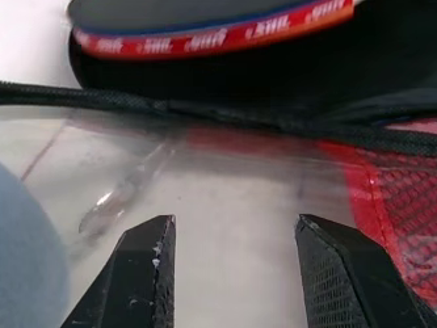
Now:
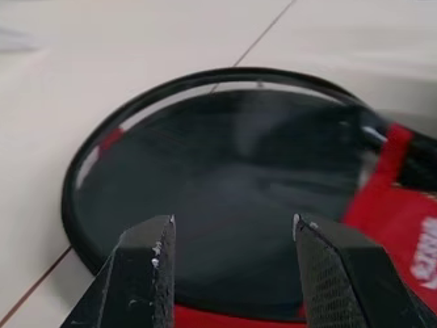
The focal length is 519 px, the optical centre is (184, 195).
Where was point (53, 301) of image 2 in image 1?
[76, 145]
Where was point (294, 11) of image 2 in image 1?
out of view
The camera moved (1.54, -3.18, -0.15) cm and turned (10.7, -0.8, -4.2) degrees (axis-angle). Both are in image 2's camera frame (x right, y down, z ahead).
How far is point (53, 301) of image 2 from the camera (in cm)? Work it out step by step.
Same point in image 1: (76, 145)
Lens distortion: small
Without the rotation = (76, 145) rotated by (-10.7, 0.8, 4.2) degrees = (84, 235)
Shift in y = 235 - 301 = -66 px
Pixels from centre = 235 - 195 = 40 px
Depth = (focal length × move down - pixels from centre × move ahead) / shift = (519 × (-3.18) - 40 × (-0.15)) / (-66) = (-1650.42 - (-6)) / (-66) = -1644.42 / (-66) = 24.9 cm
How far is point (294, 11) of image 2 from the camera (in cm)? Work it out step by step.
Same point in image 1: out of view, so can't triangulate
Depth by eye ≈ 44.7 cm
